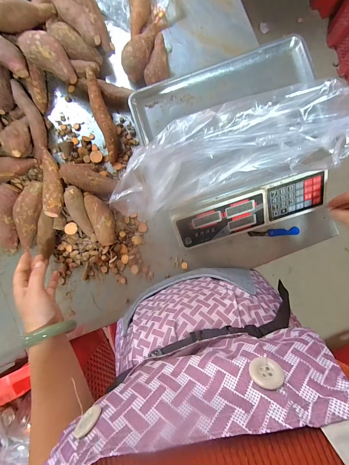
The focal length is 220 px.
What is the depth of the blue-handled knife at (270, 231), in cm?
51.6
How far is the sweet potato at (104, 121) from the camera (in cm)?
50.6
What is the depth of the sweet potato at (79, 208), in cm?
50.4
